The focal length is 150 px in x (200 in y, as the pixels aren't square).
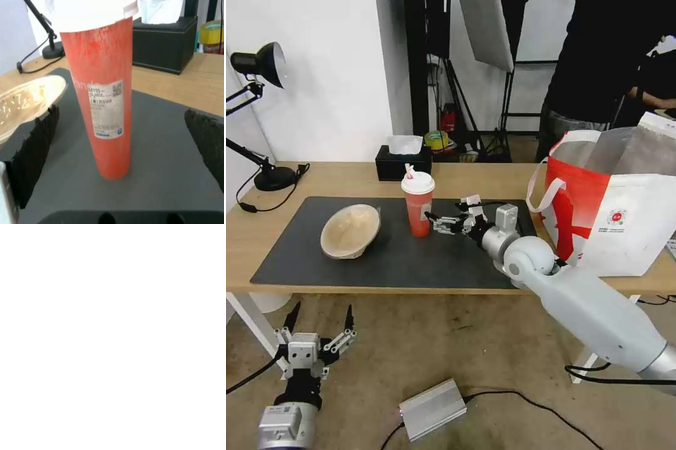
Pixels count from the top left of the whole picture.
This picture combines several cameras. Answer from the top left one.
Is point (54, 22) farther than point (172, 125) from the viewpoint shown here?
No

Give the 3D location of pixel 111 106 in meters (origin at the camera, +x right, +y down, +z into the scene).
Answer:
(-0.001, -0.005, 0.169)

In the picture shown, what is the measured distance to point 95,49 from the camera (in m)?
0.14

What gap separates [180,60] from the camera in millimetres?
419

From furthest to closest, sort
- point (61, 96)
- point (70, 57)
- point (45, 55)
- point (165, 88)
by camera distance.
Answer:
point (45, 55) → point (165, 88) → point (61, 96) → point (70, 57)

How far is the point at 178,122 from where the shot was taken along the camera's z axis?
0.983 feet

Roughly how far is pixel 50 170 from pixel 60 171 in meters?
0.02

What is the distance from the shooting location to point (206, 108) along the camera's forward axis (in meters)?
0.32

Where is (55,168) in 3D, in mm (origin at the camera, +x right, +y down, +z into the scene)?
(-102, 76, 269)

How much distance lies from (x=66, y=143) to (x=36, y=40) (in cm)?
105.9

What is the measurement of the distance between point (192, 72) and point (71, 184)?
0.39 m

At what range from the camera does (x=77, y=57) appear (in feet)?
0.48

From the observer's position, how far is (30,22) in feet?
3.55

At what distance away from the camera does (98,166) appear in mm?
238

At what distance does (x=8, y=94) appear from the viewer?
33.2 centimetres

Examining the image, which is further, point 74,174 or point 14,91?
point 14,91

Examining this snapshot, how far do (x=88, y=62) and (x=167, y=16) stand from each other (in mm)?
392
